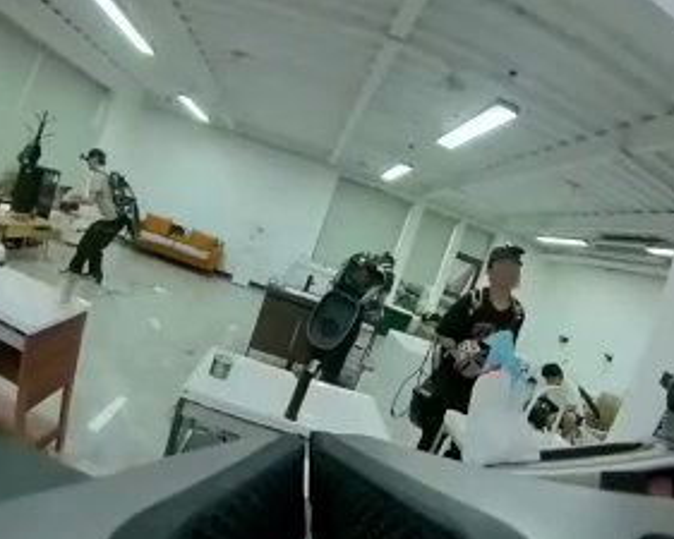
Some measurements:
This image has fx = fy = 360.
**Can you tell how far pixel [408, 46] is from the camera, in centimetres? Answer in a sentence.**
Looking through the camera, pixel [408, 46] is about 252 cm away.

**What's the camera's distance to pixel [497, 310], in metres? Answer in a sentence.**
The z-distance from the camera to pixel [497, 310] is 2.06 m.

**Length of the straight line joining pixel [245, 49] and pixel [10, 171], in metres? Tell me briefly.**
Straight-line distance, pixel [245, 49] to pixel [10, 171]: 3.57 m.

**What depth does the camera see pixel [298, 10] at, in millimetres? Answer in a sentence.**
The depth of pixel [298, 10] is 2350 mm.

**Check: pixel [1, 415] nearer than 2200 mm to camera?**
yes

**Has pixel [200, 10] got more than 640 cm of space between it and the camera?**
no

